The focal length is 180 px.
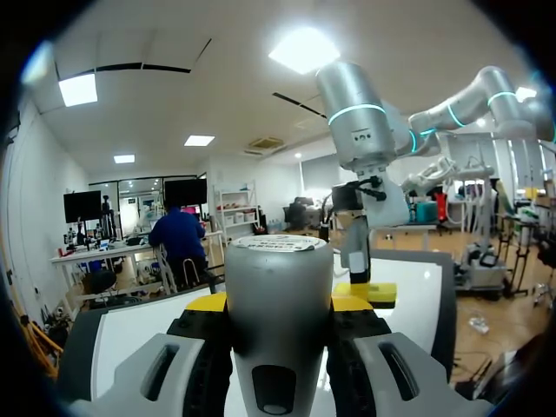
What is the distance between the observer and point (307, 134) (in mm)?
4102

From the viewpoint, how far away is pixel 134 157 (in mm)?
3390

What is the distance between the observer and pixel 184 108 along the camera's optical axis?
2.212 metres

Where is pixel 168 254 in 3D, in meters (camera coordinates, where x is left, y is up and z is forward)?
(1.085, -0.366, 1.477)

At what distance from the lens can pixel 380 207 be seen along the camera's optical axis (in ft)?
0.699

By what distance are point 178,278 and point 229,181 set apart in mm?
3999

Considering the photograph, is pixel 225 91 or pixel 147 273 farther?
pixel 147 273

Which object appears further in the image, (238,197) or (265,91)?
(238,197)

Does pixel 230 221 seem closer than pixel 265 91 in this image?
No

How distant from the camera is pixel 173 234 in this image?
148.6 cm

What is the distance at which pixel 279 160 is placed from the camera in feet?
18.886

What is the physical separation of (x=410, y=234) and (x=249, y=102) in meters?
4.123

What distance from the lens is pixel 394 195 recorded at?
213mm

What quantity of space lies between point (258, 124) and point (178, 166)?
10.894ft

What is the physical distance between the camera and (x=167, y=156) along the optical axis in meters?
4.062

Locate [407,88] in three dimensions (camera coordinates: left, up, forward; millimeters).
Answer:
(-1964, 1999, 1842)

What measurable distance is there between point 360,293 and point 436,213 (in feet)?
5.361

